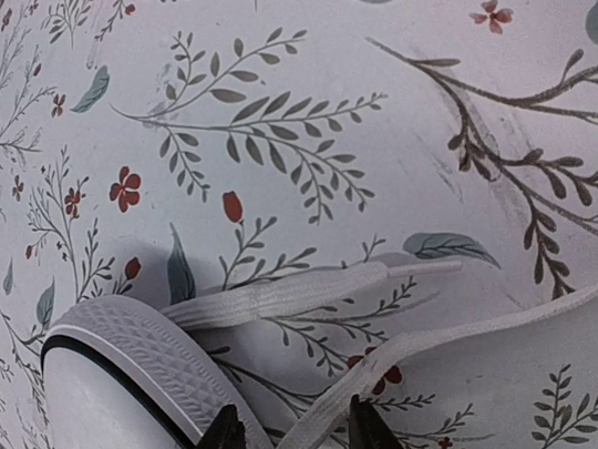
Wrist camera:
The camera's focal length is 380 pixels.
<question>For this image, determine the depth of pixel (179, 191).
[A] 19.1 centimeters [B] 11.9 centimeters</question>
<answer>[B]</answer>
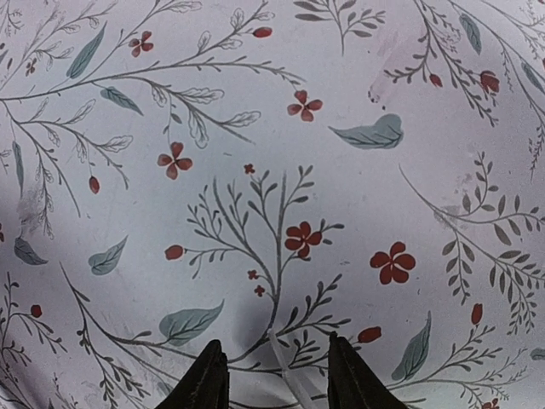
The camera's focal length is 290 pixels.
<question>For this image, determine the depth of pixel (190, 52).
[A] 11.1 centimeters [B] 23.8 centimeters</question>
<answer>[A]</answer>
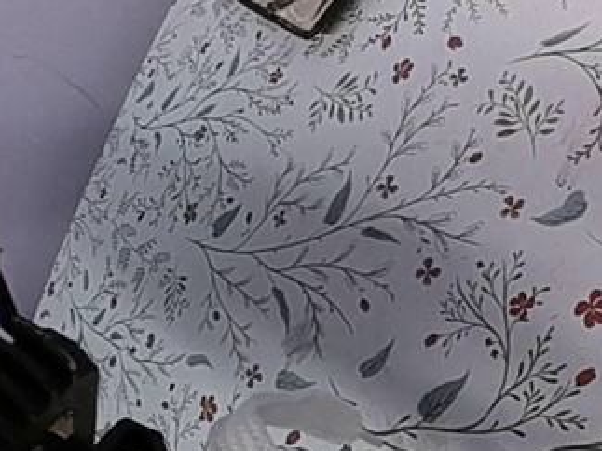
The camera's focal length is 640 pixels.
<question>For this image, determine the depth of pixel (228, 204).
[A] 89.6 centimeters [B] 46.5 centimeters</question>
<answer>[B]</answer>
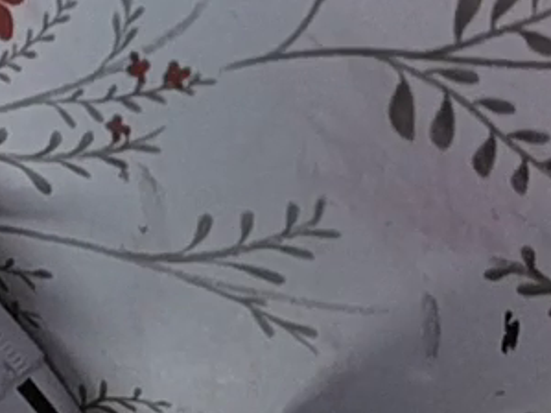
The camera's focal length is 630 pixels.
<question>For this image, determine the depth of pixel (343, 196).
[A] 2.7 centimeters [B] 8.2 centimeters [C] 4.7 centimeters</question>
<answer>[B]</answer>
